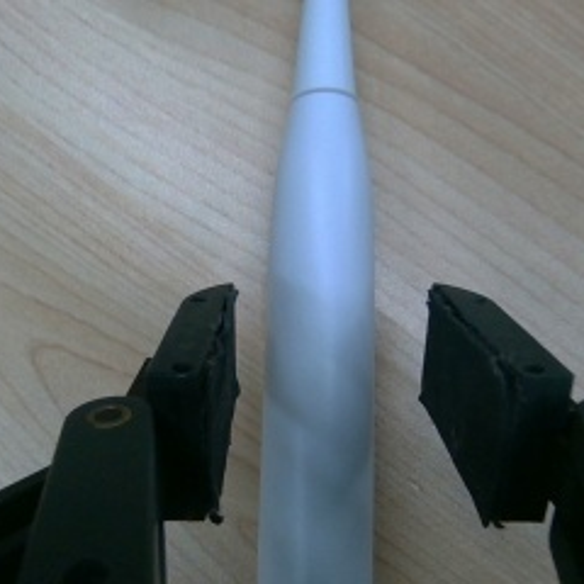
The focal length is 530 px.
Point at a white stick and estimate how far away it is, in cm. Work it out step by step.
Pixel: (317, 424)
Endpoints: (270, 291), (372, 292)
Apparent size = √((372 - 270)² + (292 - 291)²) = 102 px
Real size ≈ 2.3 cm
Depth = focal length × real size / apparent size = 530 × 2.3 / 102 = 12.0 cm
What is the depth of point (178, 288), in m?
0.14
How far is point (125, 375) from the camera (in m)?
0.13
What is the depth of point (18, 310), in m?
0.14
